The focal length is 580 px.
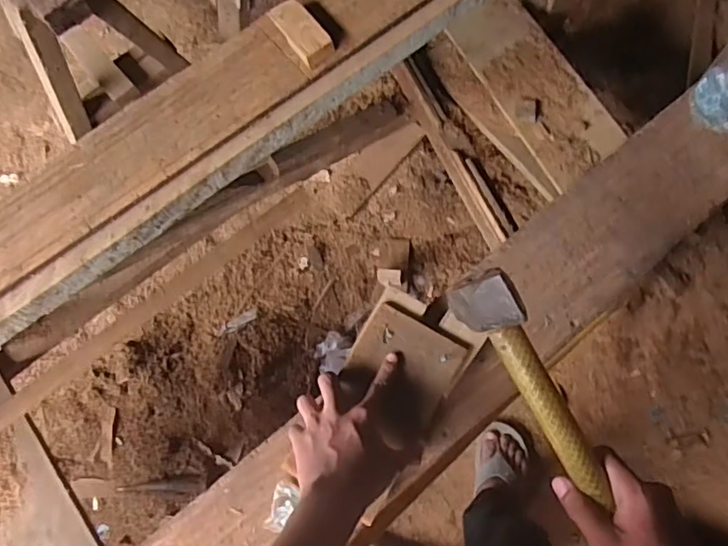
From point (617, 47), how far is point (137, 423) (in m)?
1.515

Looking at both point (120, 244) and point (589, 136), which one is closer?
point (120, 244)

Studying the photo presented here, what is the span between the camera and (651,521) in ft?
1.441

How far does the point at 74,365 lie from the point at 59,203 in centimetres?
37.5

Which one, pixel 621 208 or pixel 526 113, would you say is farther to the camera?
pixel 526 113

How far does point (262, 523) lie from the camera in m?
0.651

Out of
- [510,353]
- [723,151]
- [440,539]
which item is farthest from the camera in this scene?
[440,539]

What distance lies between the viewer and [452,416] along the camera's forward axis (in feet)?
2.191

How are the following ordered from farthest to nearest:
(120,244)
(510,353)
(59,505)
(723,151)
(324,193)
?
(324,193) → (59,505) → (120,244) → (723,151) → (510,353)

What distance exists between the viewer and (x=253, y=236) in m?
1.099

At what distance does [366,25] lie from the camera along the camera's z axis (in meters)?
0.814

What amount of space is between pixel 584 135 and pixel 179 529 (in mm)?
849

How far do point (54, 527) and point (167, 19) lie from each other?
4.232 feet

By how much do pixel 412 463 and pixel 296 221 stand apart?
3.180 ft

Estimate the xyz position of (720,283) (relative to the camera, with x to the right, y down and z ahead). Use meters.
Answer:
(0.832, 0.025, 1.348)

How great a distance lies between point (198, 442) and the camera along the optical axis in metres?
1.355

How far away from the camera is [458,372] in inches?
25.63

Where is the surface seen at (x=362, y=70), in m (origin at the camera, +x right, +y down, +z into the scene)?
(-0.002, -0.283, 0.803)

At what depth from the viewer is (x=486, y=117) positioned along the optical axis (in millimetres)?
1023

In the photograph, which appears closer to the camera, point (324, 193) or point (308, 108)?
point (308, 108)

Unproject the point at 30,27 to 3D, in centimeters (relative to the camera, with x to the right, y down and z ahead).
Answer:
(-56.5, -41.5, 97.5)

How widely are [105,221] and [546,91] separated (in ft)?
2.455

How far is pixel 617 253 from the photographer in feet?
2.292
